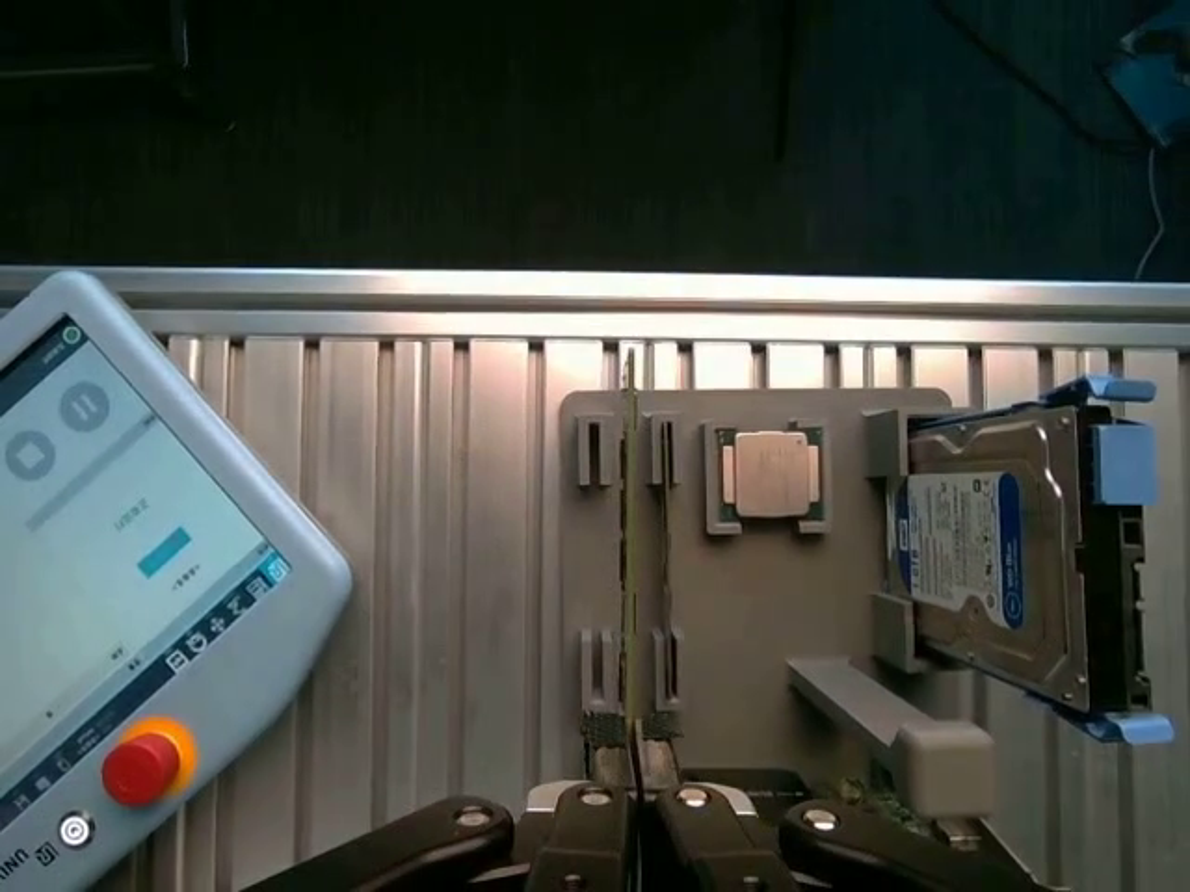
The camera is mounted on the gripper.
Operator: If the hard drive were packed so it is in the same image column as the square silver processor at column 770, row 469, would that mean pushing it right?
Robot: no
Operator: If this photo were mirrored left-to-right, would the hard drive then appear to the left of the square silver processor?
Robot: yes
